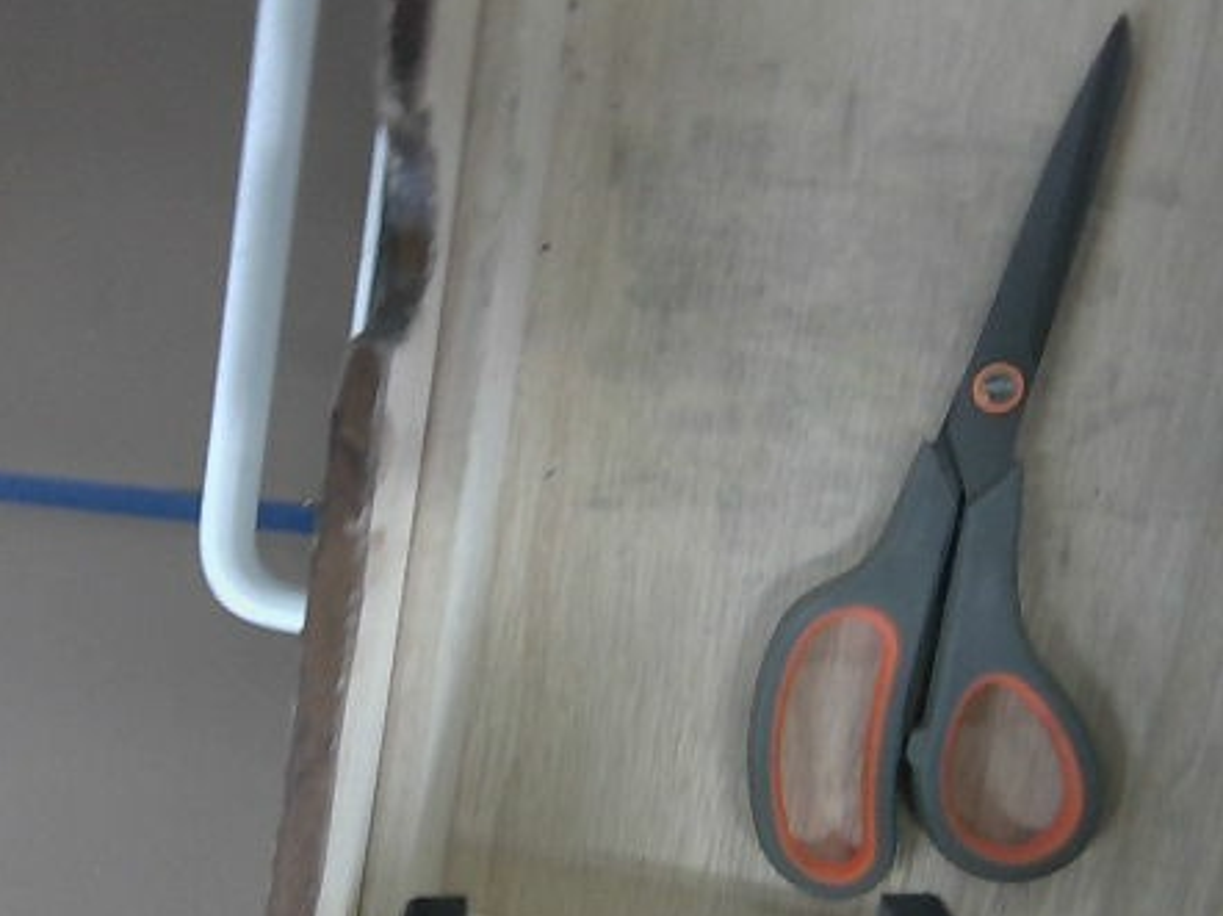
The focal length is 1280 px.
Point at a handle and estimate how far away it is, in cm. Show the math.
Location: (837, 676)
Opposite edges: (768, 651), (918, 678)
Apparent size = sqrt((918 - 768)**2 + (678 - 651)**2) = 152 px
True size ~ 3.3 cm
Distance from the camera = focal length * true size / apparent size = 1280 * 3.3 / 152 = 27.8 cm
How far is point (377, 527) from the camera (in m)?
0.238
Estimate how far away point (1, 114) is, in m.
0.404
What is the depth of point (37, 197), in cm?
40.6
